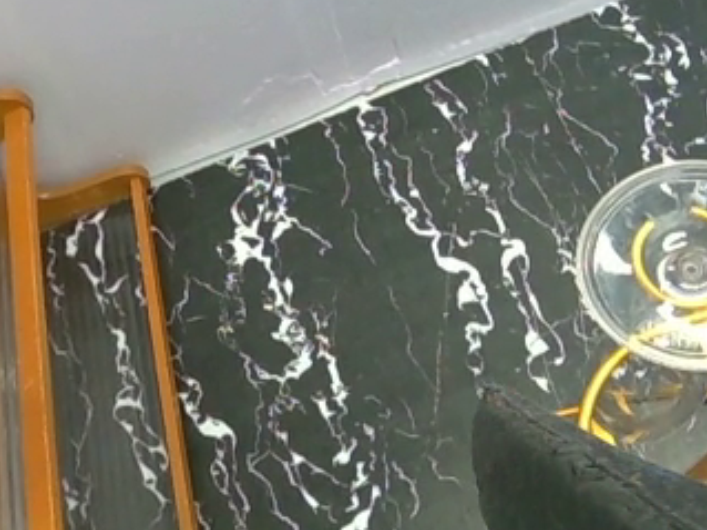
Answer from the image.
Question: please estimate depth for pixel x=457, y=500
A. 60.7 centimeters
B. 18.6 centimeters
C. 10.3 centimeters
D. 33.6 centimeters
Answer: A. 60.7 centimeters

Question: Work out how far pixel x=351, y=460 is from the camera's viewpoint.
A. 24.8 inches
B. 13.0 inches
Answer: A. 24.8 inches

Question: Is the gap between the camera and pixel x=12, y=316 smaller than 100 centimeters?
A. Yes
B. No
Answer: A. Yes

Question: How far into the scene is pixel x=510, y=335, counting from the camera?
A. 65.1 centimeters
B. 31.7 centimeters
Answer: A. 65.1 centimeters

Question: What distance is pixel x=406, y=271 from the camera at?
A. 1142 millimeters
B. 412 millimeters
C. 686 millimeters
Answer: C. 686 millimeters

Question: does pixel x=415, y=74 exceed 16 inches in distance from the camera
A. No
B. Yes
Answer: B. Yes

